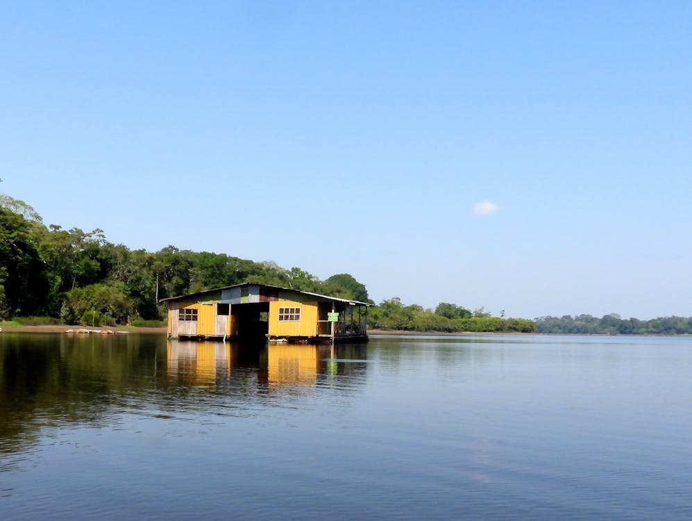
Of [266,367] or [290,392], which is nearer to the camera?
[290,392]

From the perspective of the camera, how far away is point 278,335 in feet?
204

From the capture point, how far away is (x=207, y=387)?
2470 cm

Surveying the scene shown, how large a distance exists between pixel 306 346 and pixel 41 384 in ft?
113

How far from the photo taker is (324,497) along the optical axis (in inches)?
426

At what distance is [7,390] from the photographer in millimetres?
22250

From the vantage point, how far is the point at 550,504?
1070cm

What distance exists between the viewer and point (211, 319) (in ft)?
213

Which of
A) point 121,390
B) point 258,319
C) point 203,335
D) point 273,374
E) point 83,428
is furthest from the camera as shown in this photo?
point 258,319

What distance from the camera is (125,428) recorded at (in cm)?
1592

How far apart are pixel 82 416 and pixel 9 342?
39933 millimetres

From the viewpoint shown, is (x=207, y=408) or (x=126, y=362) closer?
(x=207, y=408)

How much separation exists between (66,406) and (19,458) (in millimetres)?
6700

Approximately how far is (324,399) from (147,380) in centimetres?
879

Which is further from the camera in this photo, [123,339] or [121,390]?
[123,339]

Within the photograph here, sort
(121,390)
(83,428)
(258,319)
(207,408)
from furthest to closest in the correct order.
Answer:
(258,319) > (121,390) > (207,408) > (83,428)

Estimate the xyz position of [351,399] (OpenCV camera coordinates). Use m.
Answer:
(0.19, 4.68, 22.50)

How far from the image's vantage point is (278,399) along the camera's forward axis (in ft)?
71.6

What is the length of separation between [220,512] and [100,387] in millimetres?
15500

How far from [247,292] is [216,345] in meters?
7.34

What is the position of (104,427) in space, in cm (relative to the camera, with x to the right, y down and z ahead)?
(-577, 399, 1592)

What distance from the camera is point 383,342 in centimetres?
7925

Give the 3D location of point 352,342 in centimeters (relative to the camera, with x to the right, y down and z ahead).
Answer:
(66, 869, 7038)
